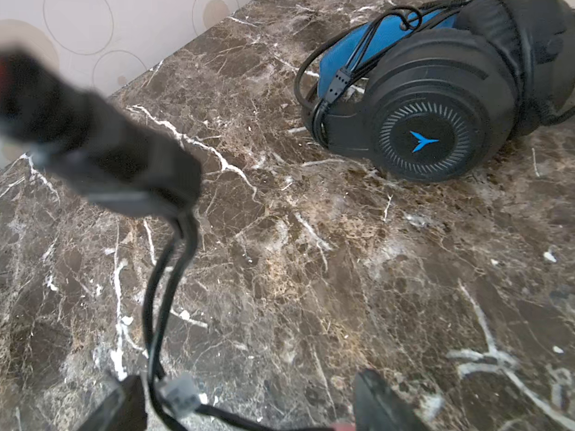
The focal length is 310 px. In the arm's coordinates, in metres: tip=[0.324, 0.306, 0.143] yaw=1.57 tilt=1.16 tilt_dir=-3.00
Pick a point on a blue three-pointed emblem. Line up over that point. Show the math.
Blue three-pointed emblem: pixel (425, 140)
Going straight down, the gripper lands at: (311, 429)
Offset right in the picture ≈ 0.107 m
Offset up in the picture ≈ 0.150 m
Picture right, in the arm's axes = (cos(yaw), sin(yaw)) = (cos(1.57), sin(1.57)) = (0.001, 1.000)
Picture up, in the arm's axes = (-sin(yaw), cos(yaw)) = (-1.000, 0.001)
Move = offset right * picture right + offset up * picture up = 0.107 * (0.001, 1.000) + 0.150 * (-1.000, 0.001) = (-0.150, 0.107) m
Target = tip + move = (0.324, 0.306) + (-0.150, 0.107) = (0.174, 0.413) m
Distance to move = sqrt((-0.150)^2 + 0.107^2) = 0.184 m
Lined up before moving (within 0.02 m)? 0.184 >= 0.02, so no
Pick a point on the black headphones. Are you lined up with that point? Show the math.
Black headphones: pixel (471, 66)
Going straight down, the gripper lands at: (311, 429)
Offset right in the picture ≈ 0.132 m
Offset up in the picture ≈ 0.160 m
Picture right, in the arm's axes = (cos(yaw), sin(yaw)) = (cos(1.57), sin(1.57)) = (0.001, 1.000)
Picture up, in the arm's axes = (-sin(yaw), cos(yaw)) = (-1.000, 0.001)
Move = offset right * picture right + offset up * picture up = 0.132 * (0.001, 1.000) + 0.160 * (-1.000, 0.001) = (-0.160, 0.132) m
Target = tip + move = (0.324, 0.306) + (-0.160, 0.132) = (0.164, 0.438) m
Distance to move = sqrt((-0.160)^2 + 0.132^2) = 0.207 m
Lined up (within 0.02 m)? 0.207 >= 0.02, so no
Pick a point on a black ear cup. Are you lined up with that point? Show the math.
Black ear cup: pixel (440, 92)
Going straight down, the gripper lands at: (311, 429)
Offset right in the picture ≈ 0.114 m
Offset up in the picture ≈ 0.153 m
Picture right, in the arm's axes = (cos(yaw), sin(yaw)) = (cos(1.57), sin(1.57)) = (0.001, 1.000)
Picture up, in the arm's axes = (-sin(yaw), cos(yaw)) = (-1.000, 0.001)
Move = offset right * picture right + offset up * picture up = 0.114 * (0.001, 1.000) + 0.153 * (-1.000, 0.001) = (-0.153, 0.114) m
Target = tip + move = (0.324, 0.306) + (-0.153, 0.114) = (0.171, 0.420) m
Distance to move = sqrt((-0.153)^2 + 0.114^2) = 0.191 m
Lined up (within 0.02 m)? 0.191 >= 0.02, so no
